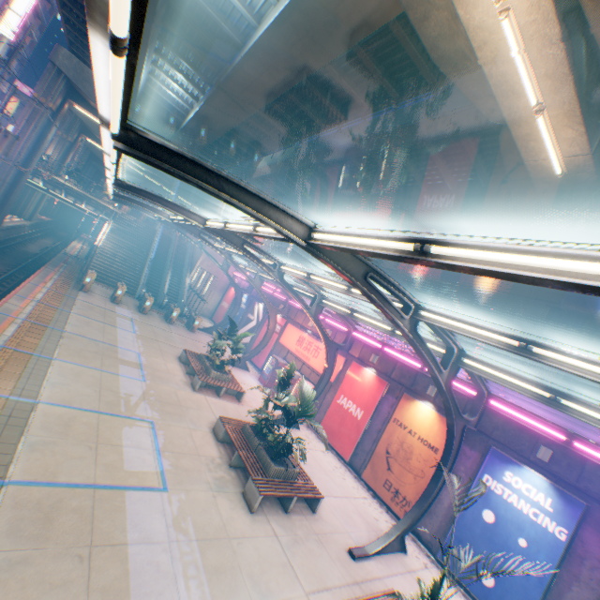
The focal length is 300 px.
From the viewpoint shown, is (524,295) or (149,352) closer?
(149,352)

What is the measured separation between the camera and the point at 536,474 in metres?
9.55

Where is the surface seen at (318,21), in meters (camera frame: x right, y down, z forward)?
(0.57, -8.69, 9.35)

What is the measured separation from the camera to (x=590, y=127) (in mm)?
7070

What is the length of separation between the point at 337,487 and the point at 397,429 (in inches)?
140

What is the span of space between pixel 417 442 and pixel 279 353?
11.9 meters

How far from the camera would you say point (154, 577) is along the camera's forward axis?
218 inches

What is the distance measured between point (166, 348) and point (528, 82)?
1869 centimetres

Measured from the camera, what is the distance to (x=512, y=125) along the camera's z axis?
7727mm

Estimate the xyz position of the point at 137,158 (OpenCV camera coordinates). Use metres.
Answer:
(-2.10, -1.82, 3.87)

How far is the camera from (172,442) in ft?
31.4

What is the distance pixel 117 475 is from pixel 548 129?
44.2 ft

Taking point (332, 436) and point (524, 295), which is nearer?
point (332, 436)

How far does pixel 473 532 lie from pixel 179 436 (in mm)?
10408

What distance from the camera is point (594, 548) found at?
8.22m

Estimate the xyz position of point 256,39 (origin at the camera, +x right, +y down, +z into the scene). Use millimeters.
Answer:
(-1645, -9817, 11320)

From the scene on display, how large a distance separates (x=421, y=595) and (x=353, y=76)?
1684 cm

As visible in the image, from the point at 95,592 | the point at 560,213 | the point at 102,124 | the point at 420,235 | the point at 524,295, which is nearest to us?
the point at 102,124

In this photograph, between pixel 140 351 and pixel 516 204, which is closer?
pixel 516 204

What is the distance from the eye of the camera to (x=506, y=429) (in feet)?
34.9

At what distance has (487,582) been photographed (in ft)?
30.7

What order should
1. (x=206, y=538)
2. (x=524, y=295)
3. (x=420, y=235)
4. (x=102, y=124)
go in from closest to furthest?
(x=102, y=124), (x=206, y=538), (x=420, y=235), (x=524, y=295)

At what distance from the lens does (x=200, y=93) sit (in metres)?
19.5
